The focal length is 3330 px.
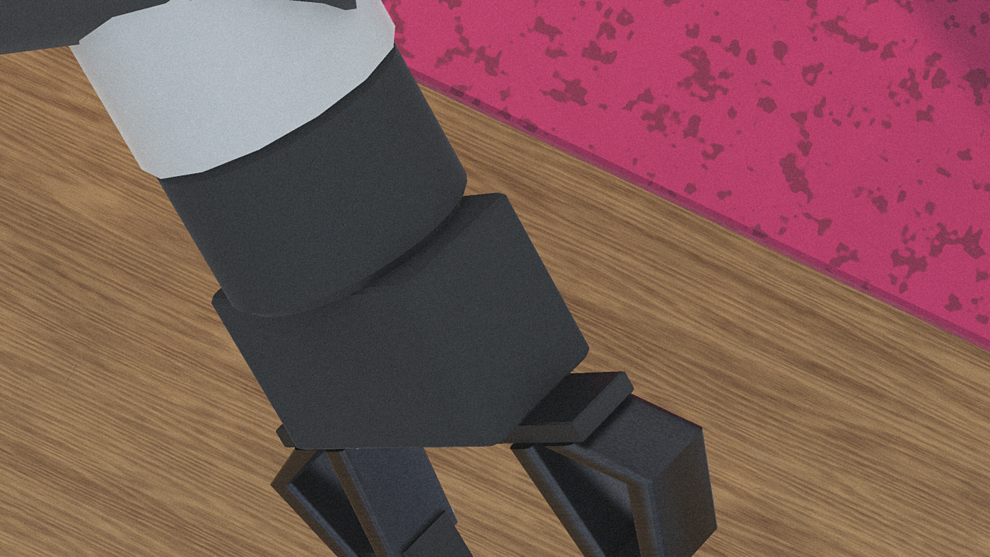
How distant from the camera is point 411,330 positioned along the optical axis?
773mm

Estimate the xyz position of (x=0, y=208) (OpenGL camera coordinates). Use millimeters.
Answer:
(-291, 41, -1959)

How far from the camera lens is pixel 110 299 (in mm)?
1958

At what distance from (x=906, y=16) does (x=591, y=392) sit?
0.367 meters

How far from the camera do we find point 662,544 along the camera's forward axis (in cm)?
78.0

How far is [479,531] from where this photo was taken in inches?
76.98

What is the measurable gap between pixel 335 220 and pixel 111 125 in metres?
1.209

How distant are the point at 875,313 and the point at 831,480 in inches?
4.00

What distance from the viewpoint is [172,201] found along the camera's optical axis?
2.576 feet

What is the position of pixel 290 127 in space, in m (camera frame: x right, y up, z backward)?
(-0.046, 0.034, -0.758)

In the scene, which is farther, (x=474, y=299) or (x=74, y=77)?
(x=74, y=77)

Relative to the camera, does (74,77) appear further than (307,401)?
Yes

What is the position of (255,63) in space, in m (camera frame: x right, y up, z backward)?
(-0.054, 0.049, -0.752)

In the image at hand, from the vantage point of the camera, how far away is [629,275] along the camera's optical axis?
195.8 cm

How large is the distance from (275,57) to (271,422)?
121.4 cm

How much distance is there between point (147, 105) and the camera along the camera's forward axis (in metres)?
0.761

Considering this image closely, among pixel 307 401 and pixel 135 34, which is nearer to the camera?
pixel 135 34

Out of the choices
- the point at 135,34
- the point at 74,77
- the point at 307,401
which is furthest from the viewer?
the point at 74,77

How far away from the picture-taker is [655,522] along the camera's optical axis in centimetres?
77.5

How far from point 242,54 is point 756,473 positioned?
1.235m

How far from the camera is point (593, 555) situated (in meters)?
0.797

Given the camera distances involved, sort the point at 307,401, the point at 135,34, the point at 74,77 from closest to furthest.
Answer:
the point at 135,34
the point at 307,401
the point at 74,77

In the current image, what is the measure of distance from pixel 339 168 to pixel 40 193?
3.991 feet
